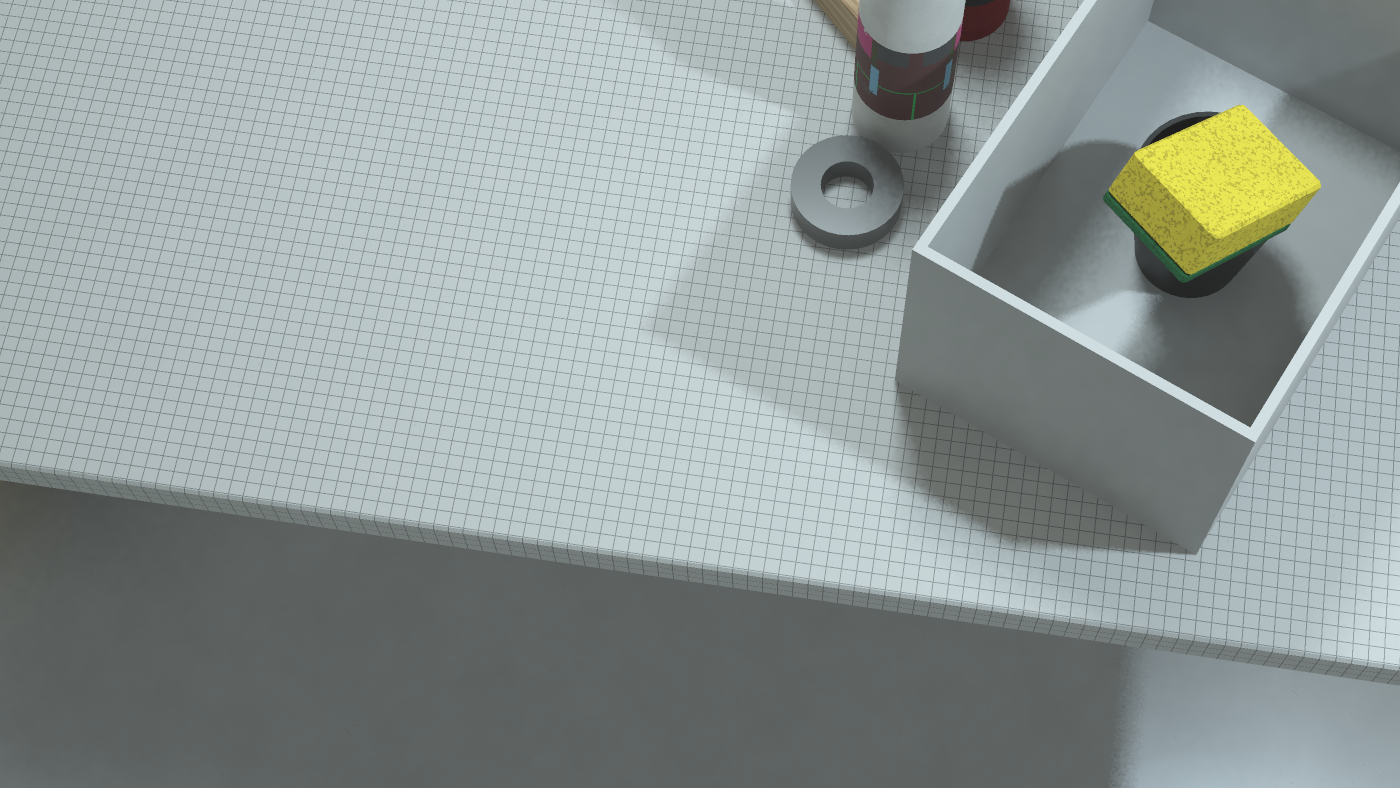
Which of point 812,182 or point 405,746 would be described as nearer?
point 812,182

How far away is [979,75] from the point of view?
1.435m

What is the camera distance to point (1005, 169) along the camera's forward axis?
128.0cm

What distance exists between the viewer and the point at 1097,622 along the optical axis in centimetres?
129.4

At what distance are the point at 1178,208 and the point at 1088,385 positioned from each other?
105 mm

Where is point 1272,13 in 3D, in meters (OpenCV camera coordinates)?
(0.339, -0.225, 1.365)

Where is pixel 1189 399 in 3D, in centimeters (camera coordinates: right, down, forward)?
(24.7, 0.3, 116.2)

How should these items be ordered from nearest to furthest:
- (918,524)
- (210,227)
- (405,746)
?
(918,524), (210,227), (405,746)

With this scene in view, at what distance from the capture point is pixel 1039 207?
54.90 inches

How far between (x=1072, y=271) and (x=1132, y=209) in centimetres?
14.5

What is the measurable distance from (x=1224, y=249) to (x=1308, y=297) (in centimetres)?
16.3

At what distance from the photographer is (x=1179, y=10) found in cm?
141.6

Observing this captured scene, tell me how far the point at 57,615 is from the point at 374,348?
713mm

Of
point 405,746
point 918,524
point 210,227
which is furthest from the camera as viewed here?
point 405,746

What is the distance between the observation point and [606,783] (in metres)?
1.885

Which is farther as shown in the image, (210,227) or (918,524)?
(210,227)

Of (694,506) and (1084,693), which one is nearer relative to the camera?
(694,506)

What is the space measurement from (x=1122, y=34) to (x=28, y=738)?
1089mm

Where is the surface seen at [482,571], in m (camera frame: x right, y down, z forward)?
(-0.185, 0.151, 1.960)

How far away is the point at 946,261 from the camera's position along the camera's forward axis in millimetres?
1196

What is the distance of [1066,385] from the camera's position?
4.018 ft

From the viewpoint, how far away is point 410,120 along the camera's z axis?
1.432 meters

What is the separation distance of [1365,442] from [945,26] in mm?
343
